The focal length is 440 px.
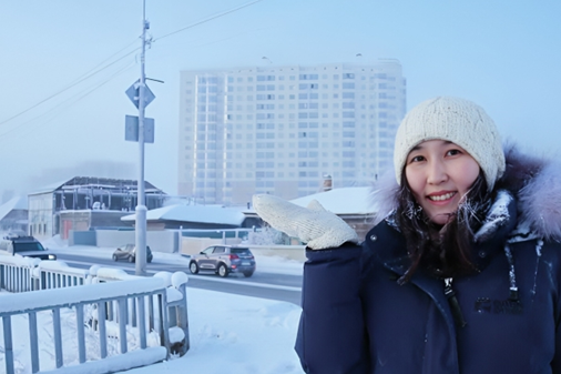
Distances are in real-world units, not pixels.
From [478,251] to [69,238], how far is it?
102 feet

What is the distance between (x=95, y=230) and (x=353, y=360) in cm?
3099

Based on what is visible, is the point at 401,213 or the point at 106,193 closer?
the point at 401,213

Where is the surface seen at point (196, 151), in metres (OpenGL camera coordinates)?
(-2.78, 1.18, -15.00)

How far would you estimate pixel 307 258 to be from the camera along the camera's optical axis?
1.30 meters

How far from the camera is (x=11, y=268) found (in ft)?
31.3

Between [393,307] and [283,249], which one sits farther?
[283,249]

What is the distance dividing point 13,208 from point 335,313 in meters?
15.1

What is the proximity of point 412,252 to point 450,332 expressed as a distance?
0.78 ft

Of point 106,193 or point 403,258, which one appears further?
point 106,193

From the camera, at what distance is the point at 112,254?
27.2 metres

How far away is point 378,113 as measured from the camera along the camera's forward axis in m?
11.8

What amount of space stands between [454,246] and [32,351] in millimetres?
4153

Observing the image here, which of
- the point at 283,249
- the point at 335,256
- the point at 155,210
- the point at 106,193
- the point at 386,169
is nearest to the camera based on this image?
the point at 335,256

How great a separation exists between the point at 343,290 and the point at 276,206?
325 millimetres

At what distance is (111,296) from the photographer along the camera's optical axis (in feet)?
15.0

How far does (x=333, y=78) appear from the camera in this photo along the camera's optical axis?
49.4 ft

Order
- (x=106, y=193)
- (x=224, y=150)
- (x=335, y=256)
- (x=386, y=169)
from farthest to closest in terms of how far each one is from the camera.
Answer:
(x=106, y=193)
(x=224, y=150)
(x=386, y=169)
(x=335, y=256)

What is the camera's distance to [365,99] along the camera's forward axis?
539 inches

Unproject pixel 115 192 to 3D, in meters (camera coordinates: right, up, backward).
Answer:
(-6.76, -0.25, -18.60)

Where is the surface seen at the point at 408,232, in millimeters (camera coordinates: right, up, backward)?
(386, -137, -1284)

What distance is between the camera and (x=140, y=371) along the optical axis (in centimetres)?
436

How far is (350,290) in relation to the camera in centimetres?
122
